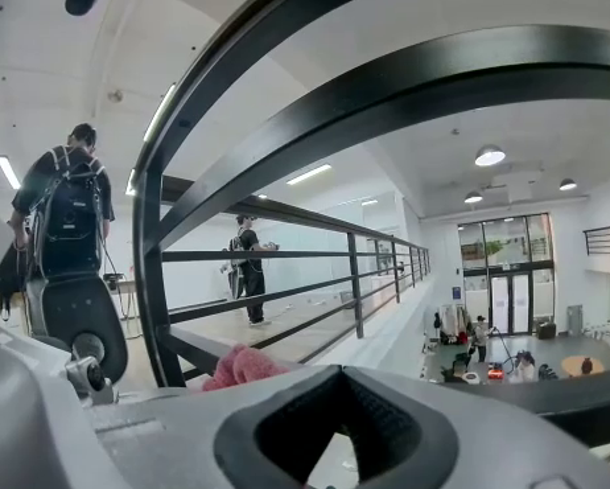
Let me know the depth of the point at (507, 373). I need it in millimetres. 2720 millimetres
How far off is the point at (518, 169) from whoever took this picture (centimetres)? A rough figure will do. 331 centimetres
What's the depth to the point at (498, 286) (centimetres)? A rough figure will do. 468 centimetres
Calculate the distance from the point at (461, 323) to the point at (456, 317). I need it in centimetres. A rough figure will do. 26 centimetres
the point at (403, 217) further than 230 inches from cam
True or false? false
